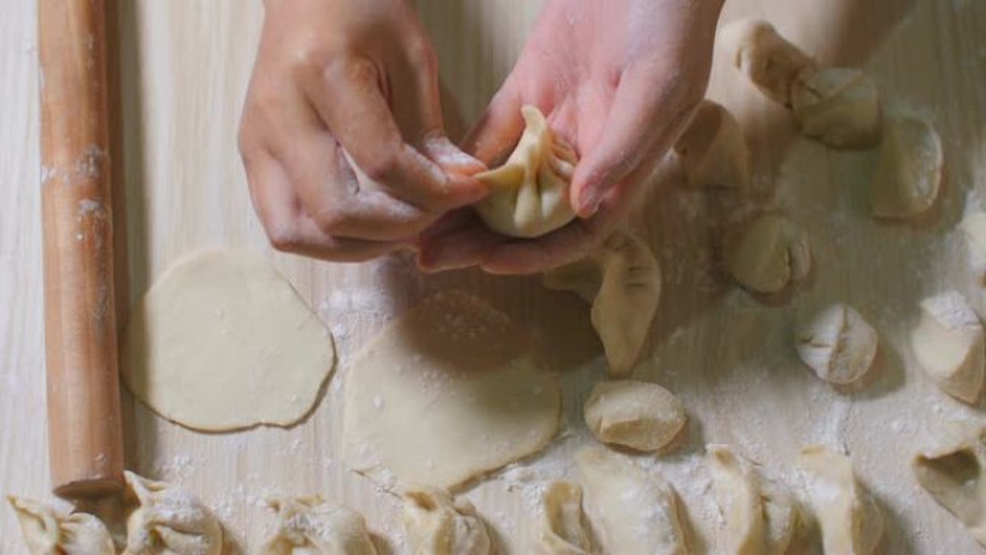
How far should the jaws open to grab the dough at (446, 395), in inches? -> Close to 3.6 in.
Quick check: width of the pleated dumpling at (531, 183), in inches? -> 1.5 in, roughly.
Can you estimate how wide the round dough wrapper at (227, 345) actually is, in inches? -> Maybe 3.6 in.
Find the distance between the pleated dumpling at (531, 183) and the round dough wrapper at (227, 345). Report lengths in inches. -> Close to 6.3 in.
